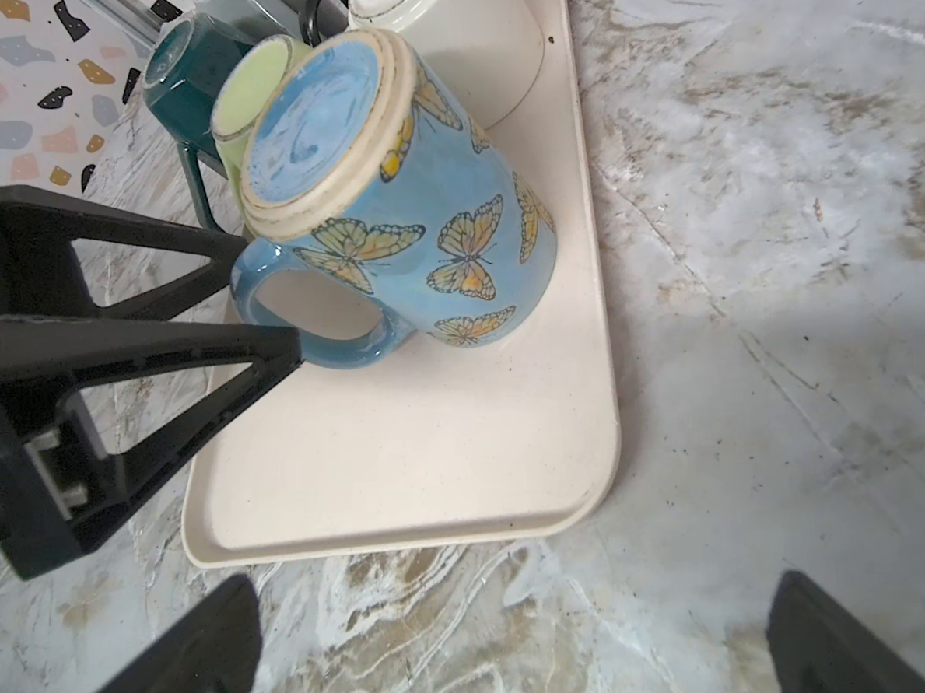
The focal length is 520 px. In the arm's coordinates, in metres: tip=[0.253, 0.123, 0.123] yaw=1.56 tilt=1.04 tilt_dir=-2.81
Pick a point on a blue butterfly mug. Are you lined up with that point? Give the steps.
Blue butterfly mug: pixel (429, 194)
Spot straight below the gripper: (677, 602)
Offset right in the image ≈ -0.046 m
Offset up in the image ≈ 0.117 m
Image right, in the arm's axes = (cos(yaw), sin(yaw)) = (cos(1.56), sin(1.56)) = (0.011, 1.000)
Image up, in the arm's axes = (-sin(yaw), cos(yaw)) = (-1.000, 0.011)
Move = offset right × image right + offset up × image up = -0.046 × (0.011, 1.000) + 0.117 × (-1.000, 0.011) = (-0.118, -0.045) m
Goal = tip + move = (0.253, 0.123) + (-0.118, -0.045) = (0.135, 0.078) m
Distance to move = √((-0.118)² + (-0.045)²) = 0.126 m
Lined up (within 0.02 m)? 0.126 ≥ 0.02, so no
